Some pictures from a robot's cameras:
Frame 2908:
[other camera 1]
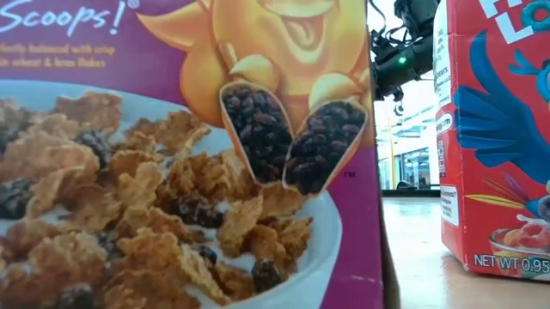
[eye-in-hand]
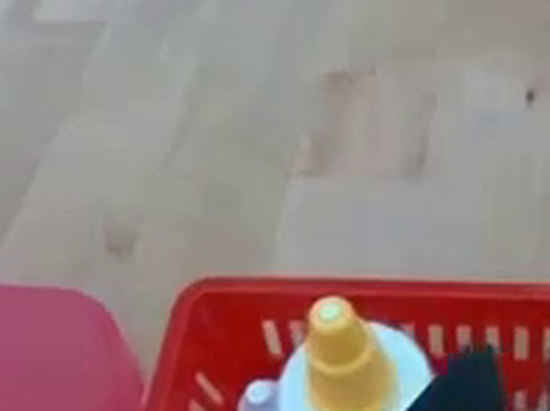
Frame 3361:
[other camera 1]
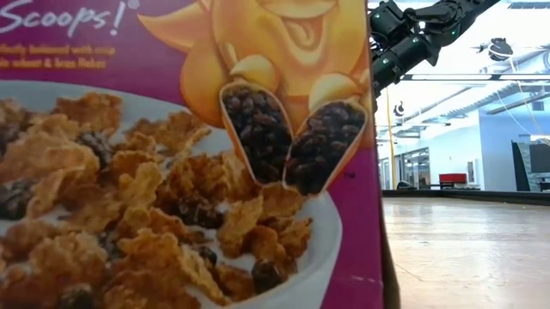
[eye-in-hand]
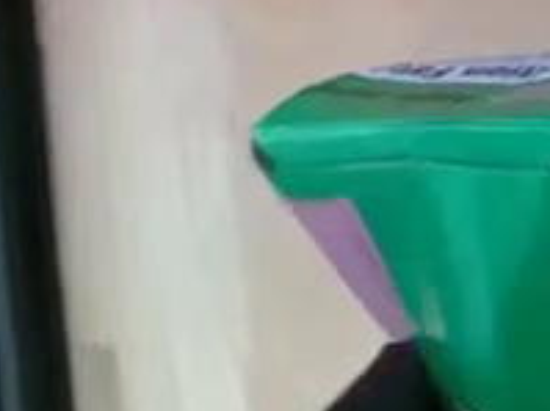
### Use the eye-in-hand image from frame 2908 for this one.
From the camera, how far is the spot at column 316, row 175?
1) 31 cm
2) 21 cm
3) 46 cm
1

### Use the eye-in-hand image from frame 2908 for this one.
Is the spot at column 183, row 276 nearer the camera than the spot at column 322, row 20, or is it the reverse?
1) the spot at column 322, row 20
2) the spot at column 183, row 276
2

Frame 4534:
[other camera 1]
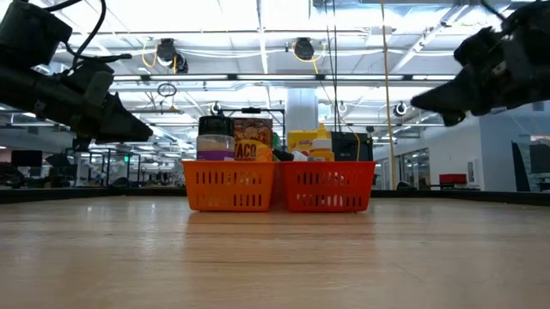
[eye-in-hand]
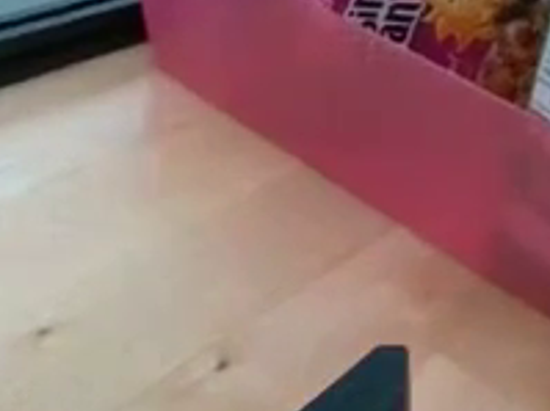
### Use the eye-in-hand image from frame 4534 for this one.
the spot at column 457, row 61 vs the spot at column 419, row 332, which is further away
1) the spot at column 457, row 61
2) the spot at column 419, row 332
1

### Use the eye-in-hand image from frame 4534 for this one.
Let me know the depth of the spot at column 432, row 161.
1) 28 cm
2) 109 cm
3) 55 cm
1

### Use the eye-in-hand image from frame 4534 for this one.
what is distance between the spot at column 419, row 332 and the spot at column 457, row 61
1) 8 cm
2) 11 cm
2

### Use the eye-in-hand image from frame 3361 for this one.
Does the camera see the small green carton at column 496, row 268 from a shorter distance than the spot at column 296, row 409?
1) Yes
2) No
1

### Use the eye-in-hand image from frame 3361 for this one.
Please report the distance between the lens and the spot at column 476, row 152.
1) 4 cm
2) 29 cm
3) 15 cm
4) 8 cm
4

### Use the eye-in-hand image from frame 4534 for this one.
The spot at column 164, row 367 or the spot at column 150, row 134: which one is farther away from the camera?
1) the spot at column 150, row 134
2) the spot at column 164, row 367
1

